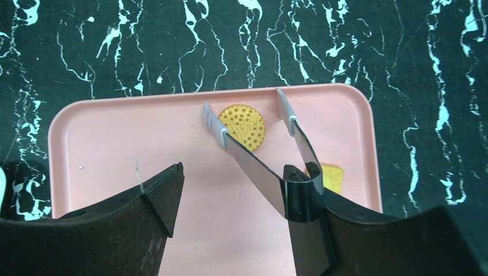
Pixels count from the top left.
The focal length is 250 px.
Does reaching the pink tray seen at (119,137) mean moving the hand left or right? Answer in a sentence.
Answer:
The pink tray seen at (119,137) is positioned to the gripper's left.
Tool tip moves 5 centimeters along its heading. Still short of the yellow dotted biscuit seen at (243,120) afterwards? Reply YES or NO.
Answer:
YES
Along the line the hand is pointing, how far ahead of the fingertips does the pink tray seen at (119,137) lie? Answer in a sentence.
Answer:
The forward distance from the fingertips along the gripper's axis to the pink tray seen at (119,137) is 7.4 centimeters.
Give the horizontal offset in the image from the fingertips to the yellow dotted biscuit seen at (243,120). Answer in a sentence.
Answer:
Taken left-right from the claw, the yellow dotted biscuit seen at (243,120) is located 0.8 centimeters right.
